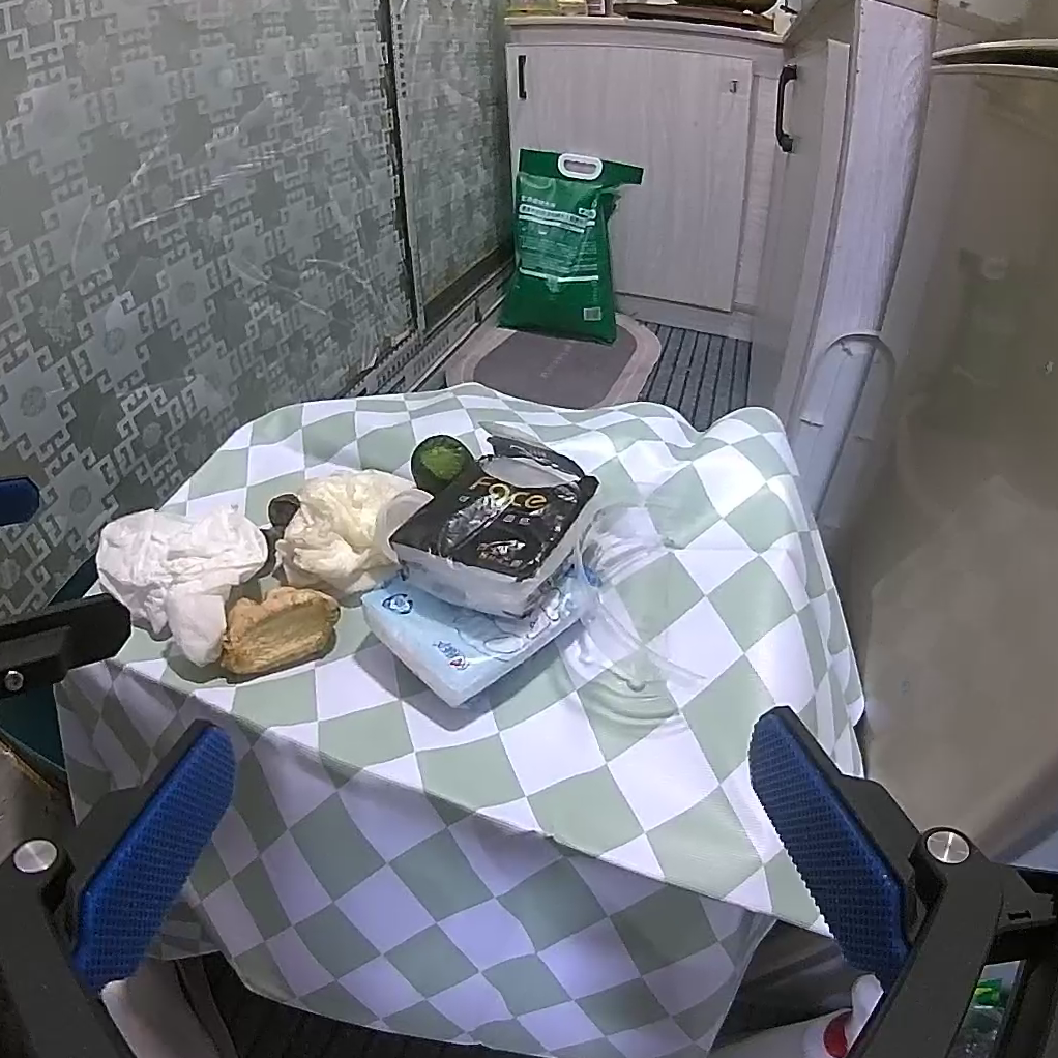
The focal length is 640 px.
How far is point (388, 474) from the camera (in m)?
0.29
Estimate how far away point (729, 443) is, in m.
0.29
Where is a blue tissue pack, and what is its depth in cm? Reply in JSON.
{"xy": [454, 650], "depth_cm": 20.4}
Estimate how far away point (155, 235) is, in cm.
54.1
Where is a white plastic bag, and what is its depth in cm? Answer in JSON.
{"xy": [173, 570], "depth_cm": 23.4}
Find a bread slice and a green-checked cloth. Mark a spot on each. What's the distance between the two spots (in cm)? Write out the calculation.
Bread slice: at (288, 627), depth: about 22.0 cm
Green-checked cloth: at (553, 865), depth: about 16.5 cm
Gap across the image: about 11.0 cm
Depth gap = 22.0 - 16.5 = 5.5 cm
Total distance = sqrt(gap across the image^2 + depth gap^2) = sqrt(11.0^2 + 5.5^2) = 12.3 cm
